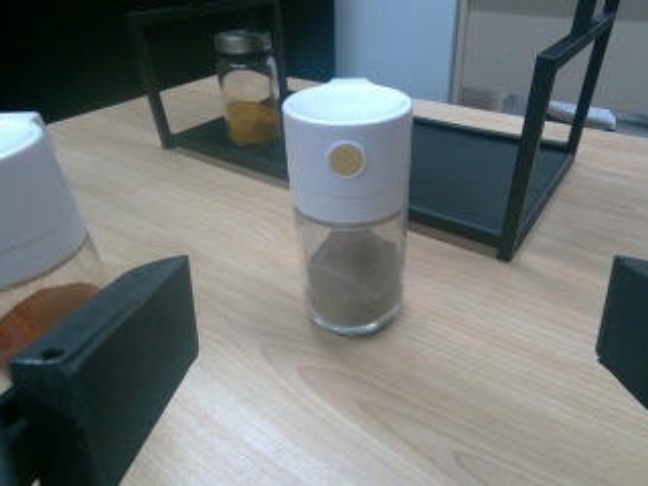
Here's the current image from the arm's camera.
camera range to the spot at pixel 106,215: 0.43 meters
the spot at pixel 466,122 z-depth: 0.60 meters
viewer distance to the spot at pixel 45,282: 0.20 meters
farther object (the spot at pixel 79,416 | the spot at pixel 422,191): the spot at pixel 422,191
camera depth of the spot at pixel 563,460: 0.20 meters
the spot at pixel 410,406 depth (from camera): 0.23 meters
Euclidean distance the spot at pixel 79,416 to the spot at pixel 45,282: 0.17 meters
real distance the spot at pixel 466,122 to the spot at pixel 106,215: 0.46 meters
